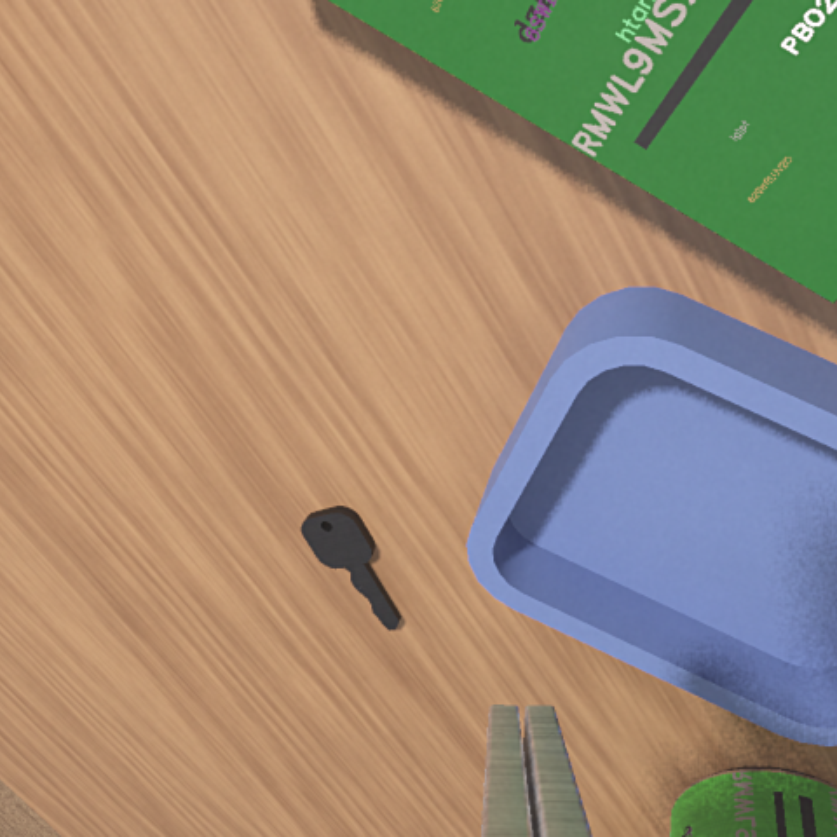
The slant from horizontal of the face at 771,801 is 90 deg.
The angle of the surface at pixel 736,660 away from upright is 0 deg.
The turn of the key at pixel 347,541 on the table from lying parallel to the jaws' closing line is 64 deg.
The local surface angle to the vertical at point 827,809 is 0 deg.
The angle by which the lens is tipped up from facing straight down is 36 deg.
